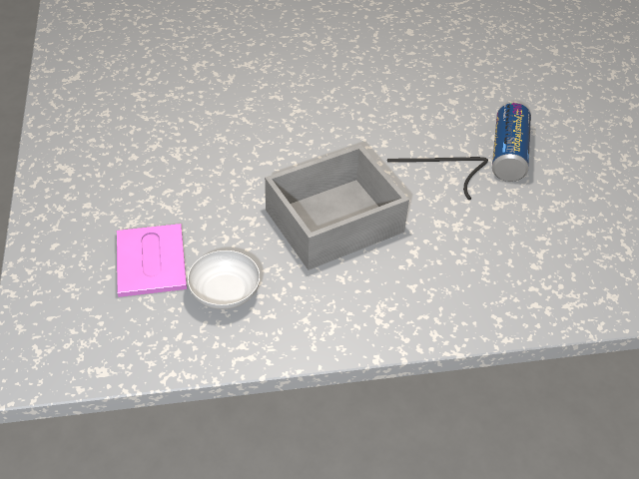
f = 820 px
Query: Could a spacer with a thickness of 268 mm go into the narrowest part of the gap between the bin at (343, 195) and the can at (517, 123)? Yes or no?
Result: no
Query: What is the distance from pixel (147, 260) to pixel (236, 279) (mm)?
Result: 124
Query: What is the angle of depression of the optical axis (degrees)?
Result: 47
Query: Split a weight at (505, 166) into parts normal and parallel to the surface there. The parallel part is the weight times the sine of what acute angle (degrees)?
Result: 90
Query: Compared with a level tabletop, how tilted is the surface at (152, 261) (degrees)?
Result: 0
